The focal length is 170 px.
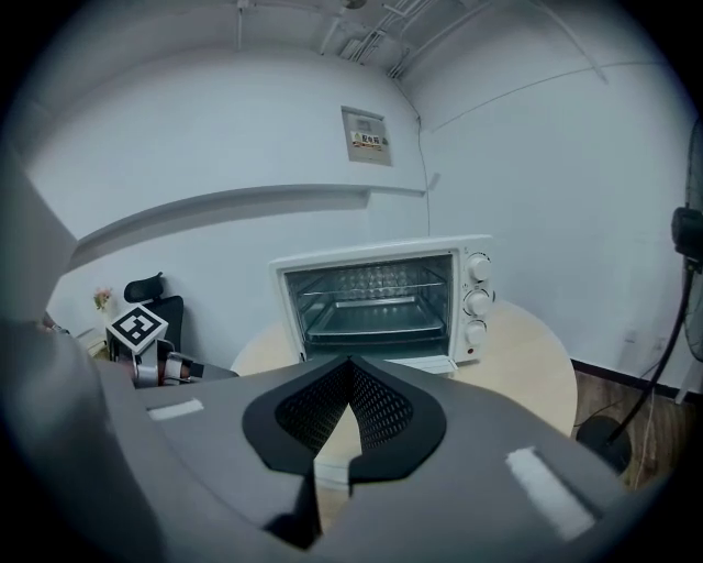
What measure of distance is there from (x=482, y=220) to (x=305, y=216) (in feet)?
4.472

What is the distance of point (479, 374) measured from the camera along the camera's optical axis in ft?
0.849

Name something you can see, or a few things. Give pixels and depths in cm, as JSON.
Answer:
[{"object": "oven door", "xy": [436, 364], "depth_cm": 28.7}]

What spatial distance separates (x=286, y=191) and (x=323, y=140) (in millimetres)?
467

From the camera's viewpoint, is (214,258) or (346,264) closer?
(346,264)

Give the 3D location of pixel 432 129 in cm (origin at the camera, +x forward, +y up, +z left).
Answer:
(121.1, 144.0, -77.7)

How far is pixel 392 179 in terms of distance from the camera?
1.264 m

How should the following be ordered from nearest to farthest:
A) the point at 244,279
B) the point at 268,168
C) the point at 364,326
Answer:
the point at 364,326 < the point at 268,168 < the point at 244,279

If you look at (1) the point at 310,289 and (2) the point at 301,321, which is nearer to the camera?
(2) the point at 301,321

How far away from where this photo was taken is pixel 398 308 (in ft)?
1.566

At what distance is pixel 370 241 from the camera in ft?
4.560

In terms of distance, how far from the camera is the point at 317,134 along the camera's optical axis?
962 millimetres

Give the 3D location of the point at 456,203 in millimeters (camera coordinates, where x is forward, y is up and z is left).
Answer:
(1228, 624, -892)

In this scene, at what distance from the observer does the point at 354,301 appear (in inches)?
21.26

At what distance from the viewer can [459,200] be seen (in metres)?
1.196

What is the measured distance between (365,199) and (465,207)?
2.786ft

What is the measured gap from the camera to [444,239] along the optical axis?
0.253m

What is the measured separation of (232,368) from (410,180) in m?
1.721
